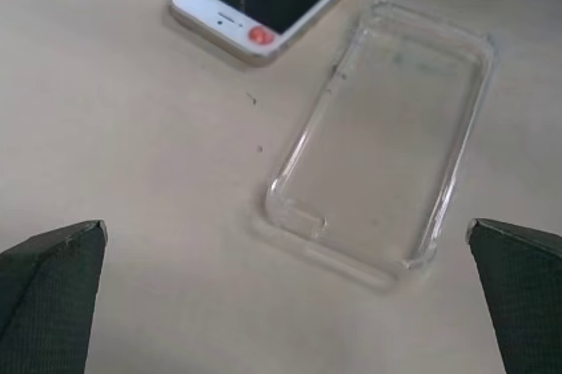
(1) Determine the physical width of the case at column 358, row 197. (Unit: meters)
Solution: Just about 0.057 m.
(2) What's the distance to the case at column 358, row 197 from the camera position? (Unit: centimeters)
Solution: 18.2 cm, roughly.
